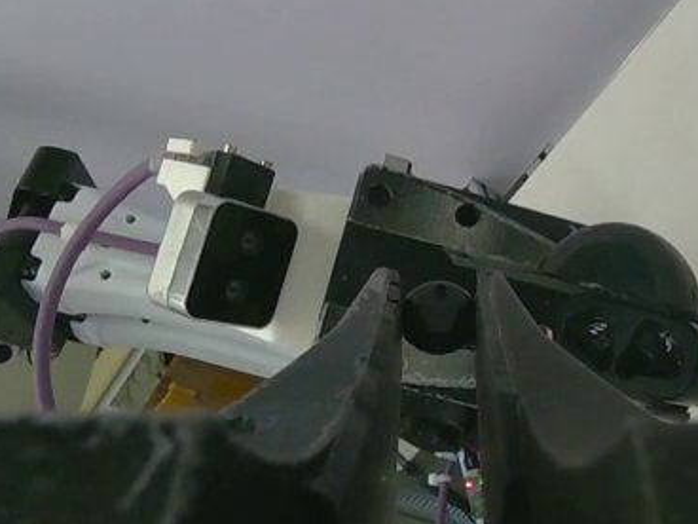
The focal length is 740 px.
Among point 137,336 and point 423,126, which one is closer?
point 137,336

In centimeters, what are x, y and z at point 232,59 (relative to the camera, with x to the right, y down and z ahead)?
(-10.8, -19.0, 69.8)

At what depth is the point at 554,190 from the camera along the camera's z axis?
25.96 inches

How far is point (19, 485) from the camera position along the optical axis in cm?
3.6

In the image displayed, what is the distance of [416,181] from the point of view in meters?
0.247

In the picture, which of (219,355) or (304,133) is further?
(304,133)

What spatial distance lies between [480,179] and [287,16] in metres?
0.278

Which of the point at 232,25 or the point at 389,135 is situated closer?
the point at 232,25

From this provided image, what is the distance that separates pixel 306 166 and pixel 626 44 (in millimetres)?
358

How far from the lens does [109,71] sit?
69.5 centimetres

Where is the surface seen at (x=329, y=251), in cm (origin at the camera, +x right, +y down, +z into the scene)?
(-0.6, -0.4, 26.7)

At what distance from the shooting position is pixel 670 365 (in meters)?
0.163

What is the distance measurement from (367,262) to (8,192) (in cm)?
61.3

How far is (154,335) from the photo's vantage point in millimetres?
475

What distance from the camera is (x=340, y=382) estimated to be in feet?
0.297

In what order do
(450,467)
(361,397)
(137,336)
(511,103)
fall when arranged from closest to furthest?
(361,397) < (137,336) < (450,467) < (511,103)

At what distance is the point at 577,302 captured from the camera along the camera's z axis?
0.173 metres

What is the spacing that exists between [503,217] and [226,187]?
98 mm

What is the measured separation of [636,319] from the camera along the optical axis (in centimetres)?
16.5

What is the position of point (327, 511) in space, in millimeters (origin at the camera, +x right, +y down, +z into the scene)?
(-1, 17, 54)

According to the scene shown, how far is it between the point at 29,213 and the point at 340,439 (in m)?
0.414

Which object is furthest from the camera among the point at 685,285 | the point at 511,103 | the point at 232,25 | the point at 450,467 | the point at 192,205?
the point at 511,103

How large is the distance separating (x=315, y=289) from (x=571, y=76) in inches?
22.52
